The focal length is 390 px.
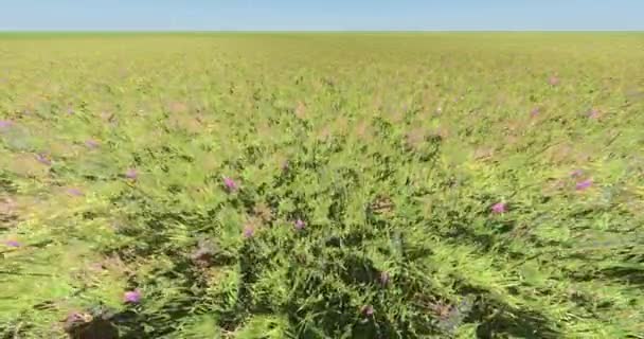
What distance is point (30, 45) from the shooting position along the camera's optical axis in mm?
27641

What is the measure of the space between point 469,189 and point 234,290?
4.84 feet

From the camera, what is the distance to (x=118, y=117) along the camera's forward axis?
4941mm

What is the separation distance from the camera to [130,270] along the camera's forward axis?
2.16 metres

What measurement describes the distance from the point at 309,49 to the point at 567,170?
2155cm

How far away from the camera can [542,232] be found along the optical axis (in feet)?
6.65

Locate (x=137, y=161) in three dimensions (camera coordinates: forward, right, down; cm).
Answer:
(324, -153, -7)

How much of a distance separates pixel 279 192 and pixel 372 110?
99.3 inches

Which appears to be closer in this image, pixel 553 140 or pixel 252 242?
pixel 252 242

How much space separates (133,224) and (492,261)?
2.09 metres

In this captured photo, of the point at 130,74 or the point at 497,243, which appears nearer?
the point at 497,243

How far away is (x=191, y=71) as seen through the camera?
10.6 m

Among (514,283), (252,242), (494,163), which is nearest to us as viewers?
(514,283)

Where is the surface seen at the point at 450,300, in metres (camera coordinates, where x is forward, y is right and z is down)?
(1.88, 0.62, 0.63)

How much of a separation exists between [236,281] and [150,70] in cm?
1039

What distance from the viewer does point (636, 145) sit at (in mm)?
3369

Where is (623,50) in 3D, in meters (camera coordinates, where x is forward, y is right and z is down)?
(17.92, 13.80, -5.46)

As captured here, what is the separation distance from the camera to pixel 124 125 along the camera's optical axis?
4504 mm

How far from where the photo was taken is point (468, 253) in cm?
192

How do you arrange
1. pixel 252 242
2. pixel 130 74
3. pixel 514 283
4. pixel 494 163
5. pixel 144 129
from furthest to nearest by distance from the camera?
1. pixel 130 74
2. pixel 144 129
3. pixel 494 163
4. pixel 252 242
5. pixel 514 283

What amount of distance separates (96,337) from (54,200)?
4.66ft

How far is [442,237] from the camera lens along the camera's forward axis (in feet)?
6.84
